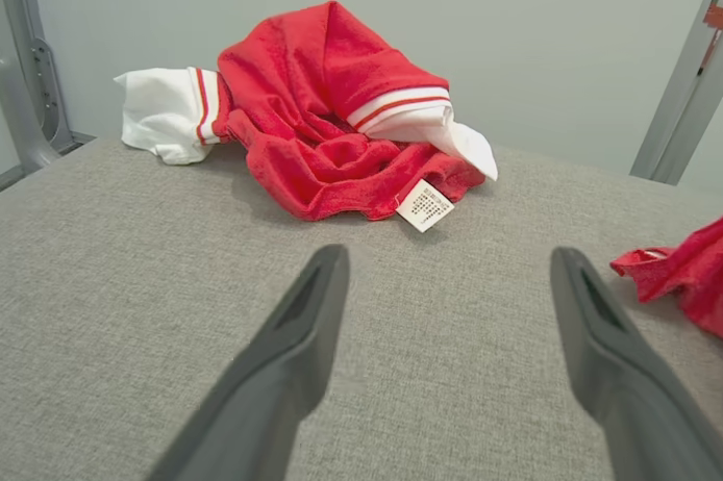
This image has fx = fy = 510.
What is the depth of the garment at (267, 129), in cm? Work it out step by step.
True size ≈ 19.9 cm
Endpoints: (158, 154), (447, 89)
Apparent size = √((447 - 158)² + (154 - 89)²) = 296 px
Distance from the camera = focal length × true size / apparent size = 510 × 19.9 / 296 = 34.3 cm
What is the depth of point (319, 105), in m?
0.350
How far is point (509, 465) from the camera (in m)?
0.201
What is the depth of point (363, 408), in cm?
21.1
